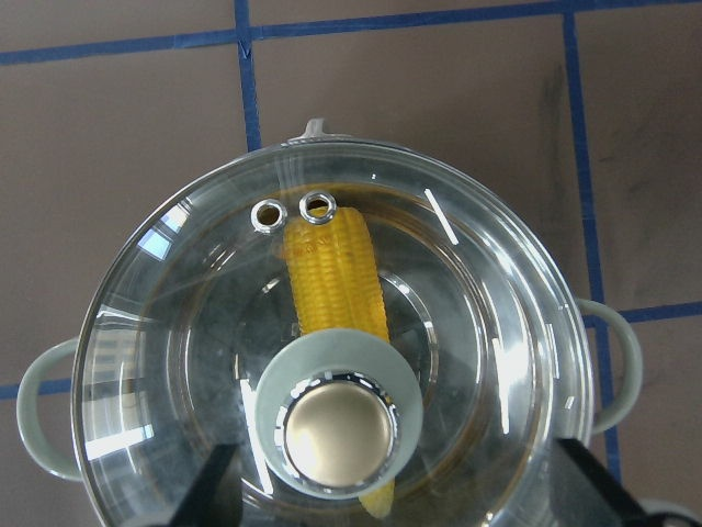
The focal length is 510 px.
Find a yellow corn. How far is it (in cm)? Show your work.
Position in the image: (329, 275)
Opposite edges: (292, 288), (376, 272)
Apparent size = √((376 − 292)² + (288 − 272)²) = 86 px
Real size ≈ 4.8 cm
Distance from the camera = focal length × real size ÷ apparent size = 510 × 4.8 ÷ 86 = 28.5 cm
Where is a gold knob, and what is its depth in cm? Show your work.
Position in the image: (338, 437)
Opposite edges: (299, 472), (376, 395)
Apparent size = √((376 − 299)² + (472 − 395)²) = 109 px
Real size ≈ 3.8 cm
Distance from the camera = focal length × real size ÷ apparent size = 510 × 3.8 ÷ 109 = 17.8 cm
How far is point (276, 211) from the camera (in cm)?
26.1
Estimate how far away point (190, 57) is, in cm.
36.7
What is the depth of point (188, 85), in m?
0.367
